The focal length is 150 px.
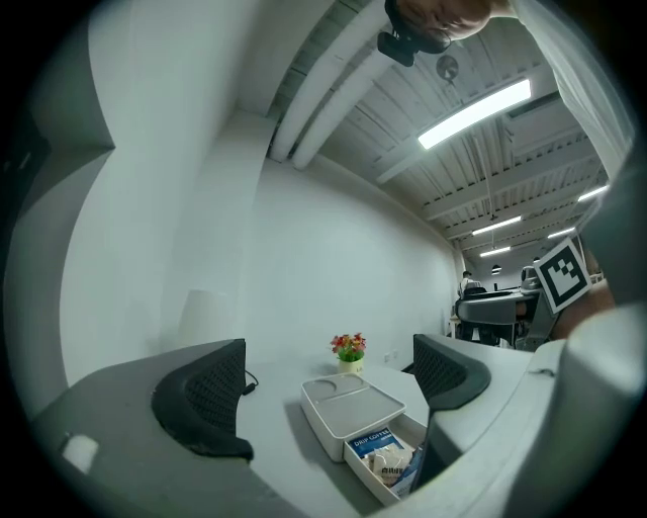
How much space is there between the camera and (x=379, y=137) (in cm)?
151.5

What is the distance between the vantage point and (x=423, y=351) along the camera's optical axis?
0.067m

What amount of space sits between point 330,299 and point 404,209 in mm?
2089

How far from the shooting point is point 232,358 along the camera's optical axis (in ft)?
0.202

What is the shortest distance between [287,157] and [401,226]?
6.221 feet

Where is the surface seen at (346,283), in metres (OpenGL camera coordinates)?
(0.189, -0.227, -1.419)

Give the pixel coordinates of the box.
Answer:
(354,405)

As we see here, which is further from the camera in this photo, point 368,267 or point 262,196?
point 368,267

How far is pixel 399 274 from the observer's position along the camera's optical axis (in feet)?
6.398

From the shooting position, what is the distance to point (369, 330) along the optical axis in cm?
146.7

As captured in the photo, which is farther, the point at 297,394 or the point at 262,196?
the point at 262,196

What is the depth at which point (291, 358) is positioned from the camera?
39.46 inches

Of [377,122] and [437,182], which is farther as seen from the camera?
[437,182]

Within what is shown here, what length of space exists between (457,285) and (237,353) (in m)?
5.469

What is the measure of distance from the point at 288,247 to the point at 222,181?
0.657 m

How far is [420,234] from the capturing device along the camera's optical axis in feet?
8.564

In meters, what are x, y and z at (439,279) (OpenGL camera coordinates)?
(2.420, -0.428, -2.826)

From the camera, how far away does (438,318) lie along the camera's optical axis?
2.531 metres
